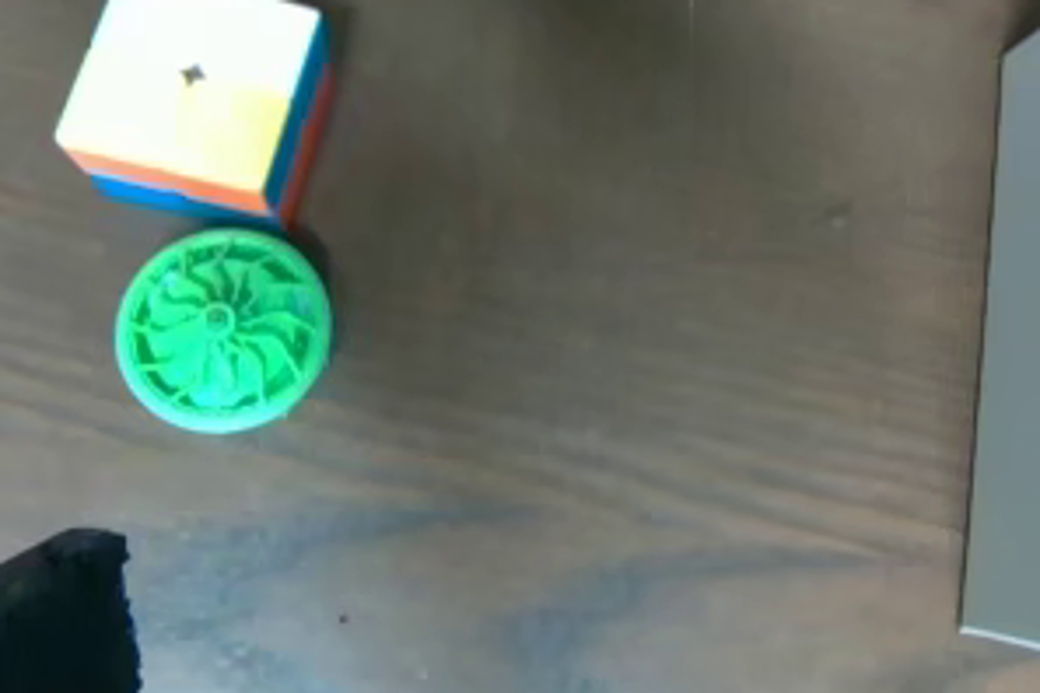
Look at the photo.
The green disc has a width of 51mm.
